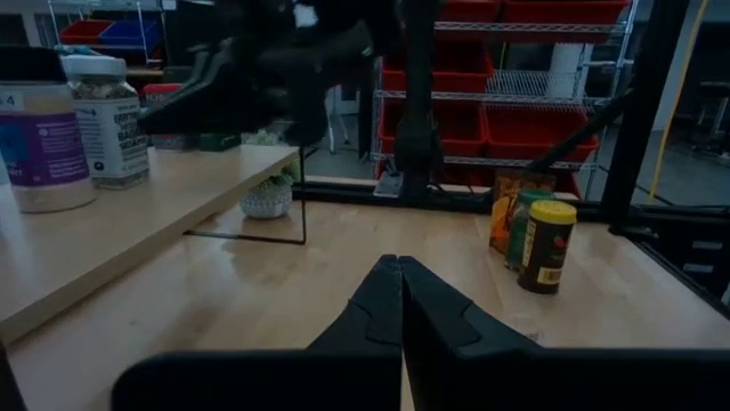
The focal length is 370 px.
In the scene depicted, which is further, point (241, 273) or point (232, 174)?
point (241, 273)

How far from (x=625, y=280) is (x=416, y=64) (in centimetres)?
44.5

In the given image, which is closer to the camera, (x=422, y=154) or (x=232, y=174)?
(x=232, y=174)

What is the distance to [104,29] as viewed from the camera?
3.532 meters

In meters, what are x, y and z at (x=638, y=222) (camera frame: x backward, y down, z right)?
(-0.661, 0.023, 0.489)

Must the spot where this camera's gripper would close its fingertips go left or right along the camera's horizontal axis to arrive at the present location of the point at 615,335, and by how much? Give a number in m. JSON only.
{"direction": "right", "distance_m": 0.250}

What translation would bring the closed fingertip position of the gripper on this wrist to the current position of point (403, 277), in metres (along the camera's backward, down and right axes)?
(0.021, -0.003, -0.002)

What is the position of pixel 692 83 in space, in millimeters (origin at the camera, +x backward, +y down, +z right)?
(-4238, -1451, 3775)

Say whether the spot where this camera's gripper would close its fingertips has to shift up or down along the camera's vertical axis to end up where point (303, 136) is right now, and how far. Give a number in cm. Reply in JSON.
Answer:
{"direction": "up", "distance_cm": 6.7}

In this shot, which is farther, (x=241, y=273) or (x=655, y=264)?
(x=655, y=264)

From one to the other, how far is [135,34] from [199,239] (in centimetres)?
399.2

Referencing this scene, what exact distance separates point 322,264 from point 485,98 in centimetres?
164.9

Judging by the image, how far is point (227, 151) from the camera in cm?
47.1

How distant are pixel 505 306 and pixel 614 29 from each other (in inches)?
69.80

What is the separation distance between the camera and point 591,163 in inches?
75.57

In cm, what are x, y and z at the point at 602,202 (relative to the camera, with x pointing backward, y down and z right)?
(-67.2, -1.2, 43.2)

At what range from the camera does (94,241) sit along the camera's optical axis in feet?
0.735

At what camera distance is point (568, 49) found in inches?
89.31

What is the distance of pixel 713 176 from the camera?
3462mm

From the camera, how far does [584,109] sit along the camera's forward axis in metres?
1.914

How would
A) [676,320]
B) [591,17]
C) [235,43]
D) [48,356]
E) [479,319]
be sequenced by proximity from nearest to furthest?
[479,319]
[235,43]
[48,356]
[676,320]
[591,17]

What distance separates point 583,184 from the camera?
83.16 inches

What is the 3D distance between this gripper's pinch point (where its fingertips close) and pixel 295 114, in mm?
159

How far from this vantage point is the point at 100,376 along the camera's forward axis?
0.313 meters

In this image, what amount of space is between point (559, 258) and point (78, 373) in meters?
0.496

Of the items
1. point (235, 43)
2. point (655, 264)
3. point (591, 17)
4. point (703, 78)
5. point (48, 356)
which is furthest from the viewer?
point (703, 78)

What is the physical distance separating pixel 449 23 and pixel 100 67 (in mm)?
1713
